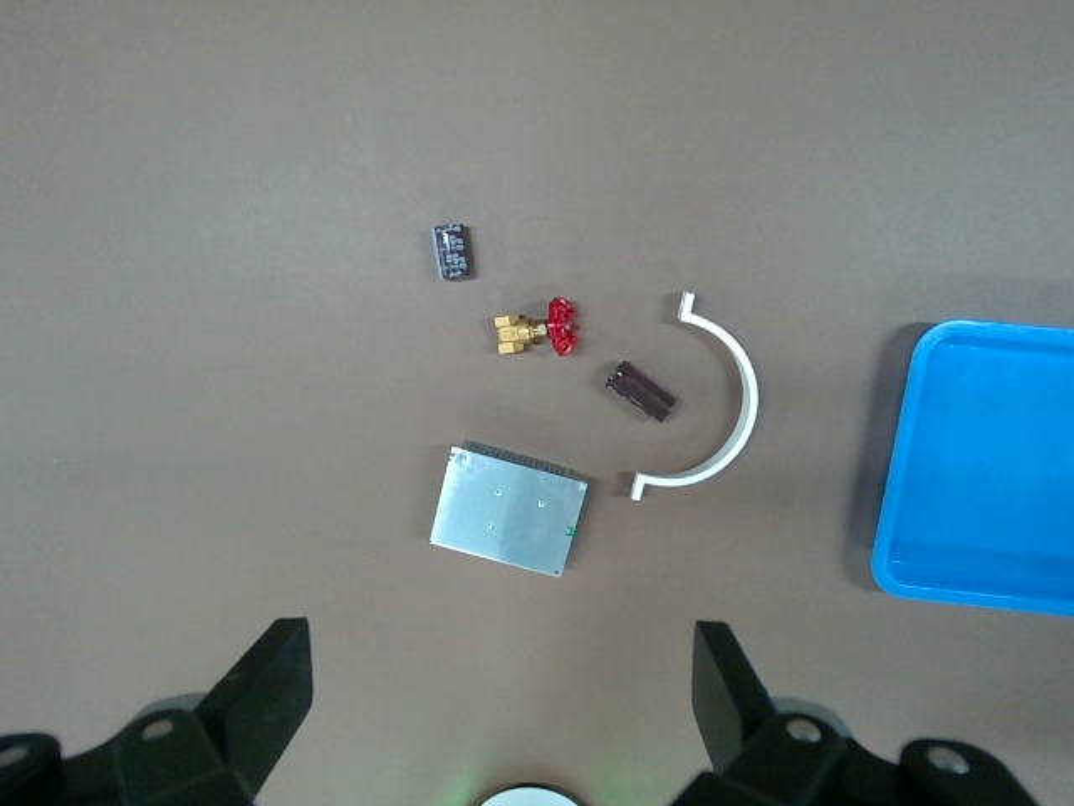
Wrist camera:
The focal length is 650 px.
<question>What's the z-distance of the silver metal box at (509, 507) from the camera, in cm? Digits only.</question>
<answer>60.7</answer>
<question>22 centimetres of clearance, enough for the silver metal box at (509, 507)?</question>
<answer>Yes</answer>
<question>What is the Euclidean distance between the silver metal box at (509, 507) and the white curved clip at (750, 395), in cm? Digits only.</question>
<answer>24.4</answer>
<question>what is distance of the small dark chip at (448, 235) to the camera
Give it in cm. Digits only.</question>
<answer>58.0</answer>
